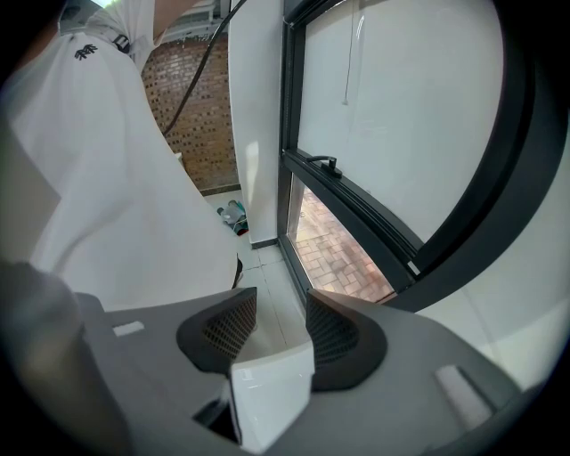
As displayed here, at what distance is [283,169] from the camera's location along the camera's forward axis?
2.569 feet

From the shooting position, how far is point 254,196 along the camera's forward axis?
0.88m

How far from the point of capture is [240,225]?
1.34 m

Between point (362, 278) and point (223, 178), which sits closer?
point (362, 278)

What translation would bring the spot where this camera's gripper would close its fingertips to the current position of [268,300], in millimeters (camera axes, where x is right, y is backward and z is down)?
(-102, -818, 514)

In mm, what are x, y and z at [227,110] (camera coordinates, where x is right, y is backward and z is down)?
(-649, -1230, -1332)

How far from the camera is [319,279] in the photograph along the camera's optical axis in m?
1.13

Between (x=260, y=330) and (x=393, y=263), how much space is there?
3.004 feet

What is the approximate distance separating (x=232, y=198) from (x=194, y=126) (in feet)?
3.44

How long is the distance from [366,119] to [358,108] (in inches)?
1.84

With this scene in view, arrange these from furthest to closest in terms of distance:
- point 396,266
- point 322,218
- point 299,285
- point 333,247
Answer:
point 322,218
point 333,247
point 299,285
point 396,266

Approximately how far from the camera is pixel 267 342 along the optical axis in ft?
2.36

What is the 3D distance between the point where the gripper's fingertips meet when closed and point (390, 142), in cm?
37.7

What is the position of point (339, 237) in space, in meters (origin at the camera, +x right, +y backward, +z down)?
(0.654, -1.483, 0.146)

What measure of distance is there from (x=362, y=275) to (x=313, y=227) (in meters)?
0.74

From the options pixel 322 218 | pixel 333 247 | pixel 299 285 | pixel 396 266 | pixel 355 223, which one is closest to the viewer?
pixel 396 266

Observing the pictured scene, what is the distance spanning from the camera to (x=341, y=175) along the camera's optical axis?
384 mm

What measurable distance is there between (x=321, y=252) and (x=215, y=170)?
1.73 meters

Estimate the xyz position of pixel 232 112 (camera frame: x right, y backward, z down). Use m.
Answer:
(-0.240, -0.512, -0.536)

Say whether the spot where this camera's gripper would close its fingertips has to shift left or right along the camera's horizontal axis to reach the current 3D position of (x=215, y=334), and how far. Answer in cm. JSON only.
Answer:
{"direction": "left", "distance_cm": 2.8}

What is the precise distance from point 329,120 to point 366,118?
0.17 meters

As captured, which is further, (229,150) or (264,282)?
(229,150)

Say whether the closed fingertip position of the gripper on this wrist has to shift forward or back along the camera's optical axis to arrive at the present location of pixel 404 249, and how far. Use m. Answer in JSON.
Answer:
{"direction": "forward", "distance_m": 0.115}

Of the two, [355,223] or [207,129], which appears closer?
[355,223]

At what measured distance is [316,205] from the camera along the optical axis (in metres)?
1.90

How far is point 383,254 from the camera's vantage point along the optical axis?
271mm

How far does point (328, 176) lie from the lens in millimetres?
414
